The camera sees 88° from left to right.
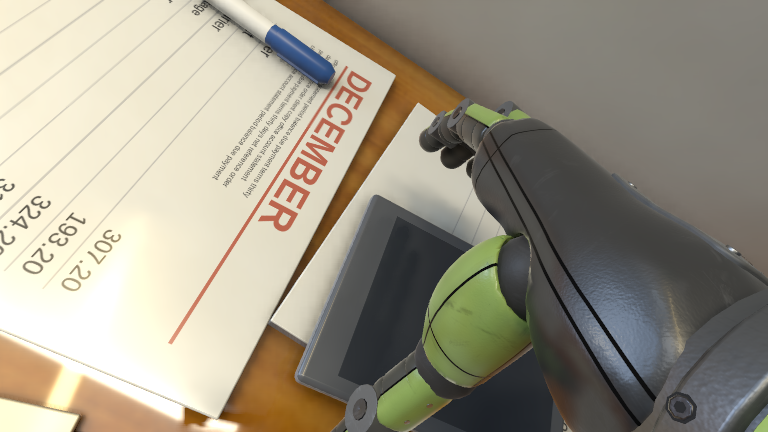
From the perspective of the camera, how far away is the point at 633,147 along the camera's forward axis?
1.143 ft

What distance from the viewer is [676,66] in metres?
0.286

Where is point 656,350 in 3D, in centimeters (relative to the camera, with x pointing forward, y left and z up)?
(6.3, -4.4, -2.2)

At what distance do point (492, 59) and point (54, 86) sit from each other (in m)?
0.306

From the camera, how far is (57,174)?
210mm

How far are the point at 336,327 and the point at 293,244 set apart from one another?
0.194 feet

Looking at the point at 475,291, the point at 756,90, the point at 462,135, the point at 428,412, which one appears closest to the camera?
the point at 475,291

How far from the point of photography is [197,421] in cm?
19.6

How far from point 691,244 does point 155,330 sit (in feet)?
0.717

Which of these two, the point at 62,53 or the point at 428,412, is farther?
the point at 62,53

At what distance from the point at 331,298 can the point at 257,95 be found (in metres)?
0.153

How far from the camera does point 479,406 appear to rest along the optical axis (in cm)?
23.1

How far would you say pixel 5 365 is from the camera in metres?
0.178

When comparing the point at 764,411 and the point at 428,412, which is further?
the point at 428,412

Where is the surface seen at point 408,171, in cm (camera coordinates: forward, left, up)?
(29.6, -1.8, 3.3)

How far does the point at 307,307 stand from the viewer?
0.227 meters

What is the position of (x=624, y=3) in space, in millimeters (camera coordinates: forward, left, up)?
(268, -163, 144)

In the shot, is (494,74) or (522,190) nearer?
(522,190)

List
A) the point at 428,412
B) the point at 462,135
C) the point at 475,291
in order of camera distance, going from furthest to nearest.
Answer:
1. the point at 462,135
2. the point at 428,412
3. the point at 475,291

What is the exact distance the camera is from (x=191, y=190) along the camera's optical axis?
0.233 metres

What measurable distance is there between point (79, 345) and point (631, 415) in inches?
8.67

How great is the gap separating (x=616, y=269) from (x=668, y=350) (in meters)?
0.016

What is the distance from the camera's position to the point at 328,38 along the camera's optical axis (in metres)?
0.326
